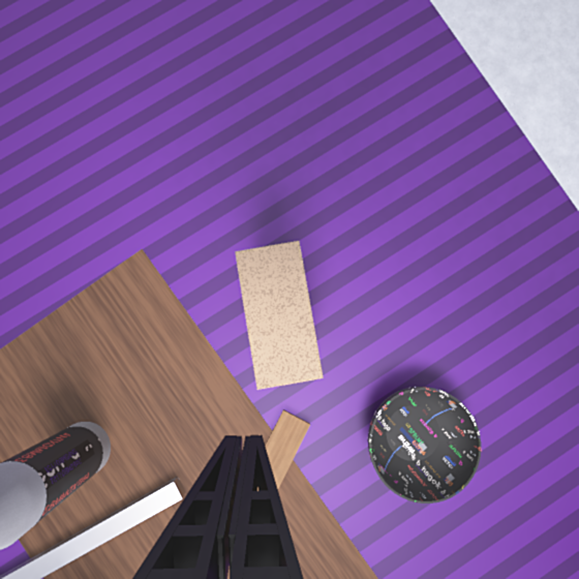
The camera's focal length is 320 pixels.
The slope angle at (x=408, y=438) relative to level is 0°.
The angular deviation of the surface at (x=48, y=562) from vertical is 90°.
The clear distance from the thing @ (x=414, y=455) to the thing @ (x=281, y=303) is 9cm.
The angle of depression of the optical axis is 86°.
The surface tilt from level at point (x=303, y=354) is 0°.
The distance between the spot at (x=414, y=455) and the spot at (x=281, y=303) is 26cm.
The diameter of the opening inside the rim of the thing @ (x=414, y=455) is 11cm.
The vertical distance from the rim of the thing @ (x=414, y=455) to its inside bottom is 3cm.
